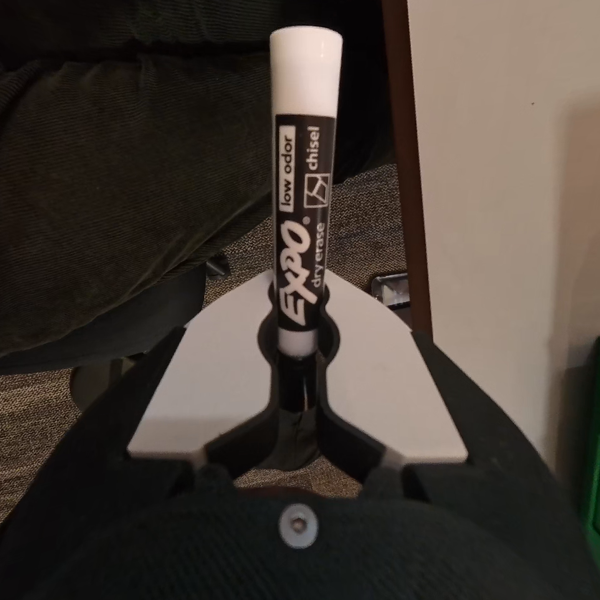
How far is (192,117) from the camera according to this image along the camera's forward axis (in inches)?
9.92

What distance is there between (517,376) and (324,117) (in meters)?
0.222

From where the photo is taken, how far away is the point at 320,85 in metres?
0.081

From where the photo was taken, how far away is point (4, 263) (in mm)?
238

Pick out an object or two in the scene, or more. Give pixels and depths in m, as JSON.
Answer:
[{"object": "pale panel", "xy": [550, 66], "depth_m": 0.171}, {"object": "black marker", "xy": [305, 170], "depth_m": 0.089}, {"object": "corduroy trousers", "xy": [73, 174], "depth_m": 0.232}]

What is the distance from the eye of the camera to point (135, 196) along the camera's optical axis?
0.828 ft

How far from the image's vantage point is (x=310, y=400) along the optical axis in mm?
125

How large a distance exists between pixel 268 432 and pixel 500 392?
214 millimetres

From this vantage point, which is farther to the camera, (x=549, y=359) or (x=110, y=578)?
(x=549, y=359)

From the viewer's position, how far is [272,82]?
84mm

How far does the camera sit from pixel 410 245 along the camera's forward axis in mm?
211

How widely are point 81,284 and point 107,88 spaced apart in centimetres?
14.7

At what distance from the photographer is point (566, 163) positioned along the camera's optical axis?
187mm

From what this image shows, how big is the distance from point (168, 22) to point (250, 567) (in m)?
0.336

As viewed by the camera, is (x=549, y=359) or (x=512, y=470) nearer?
(x=512, y=470)

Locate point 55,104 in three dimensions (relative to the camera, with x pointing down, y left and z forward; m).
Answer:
(-0.132, 0.164, 0.224)

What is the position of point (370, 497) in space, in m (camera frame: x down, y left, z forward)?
(0.033, -0.012, 0.058)
